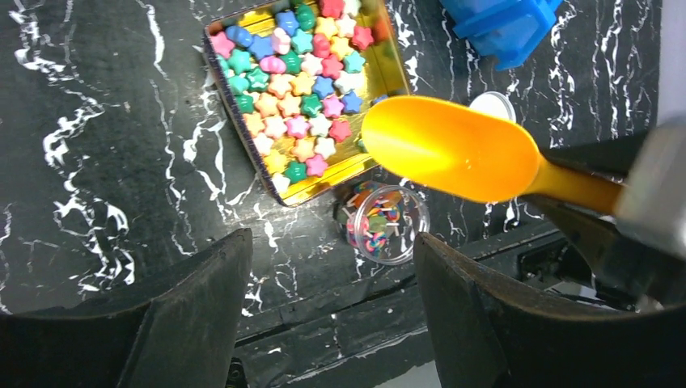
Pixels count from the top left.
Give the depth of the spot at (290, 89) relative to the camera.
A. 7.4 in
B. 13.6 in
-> B.
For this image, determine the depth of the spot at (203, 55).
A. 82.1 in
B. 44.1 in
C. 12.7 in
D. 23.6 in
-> C.
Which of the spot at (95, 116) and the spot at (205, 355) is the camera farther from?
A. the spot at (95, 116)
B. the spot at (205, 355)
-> A.
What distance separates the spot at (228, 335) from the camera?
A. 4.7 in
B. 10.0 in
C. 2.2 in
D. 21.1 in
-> A.
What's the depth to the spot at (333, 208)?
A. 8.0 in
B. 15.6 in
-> B.
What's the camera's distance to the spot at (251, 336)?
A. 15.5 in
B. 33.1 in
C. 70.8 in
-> A.
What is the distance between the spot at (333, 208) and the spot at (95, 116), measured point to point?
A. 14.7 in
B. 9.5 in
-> B.
